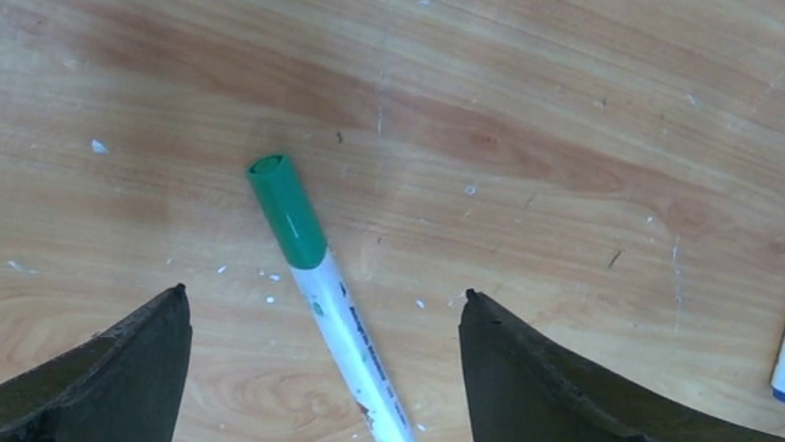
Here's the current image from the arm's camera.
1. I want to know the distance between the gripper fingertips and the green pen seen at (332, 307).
It's 1.2 in.
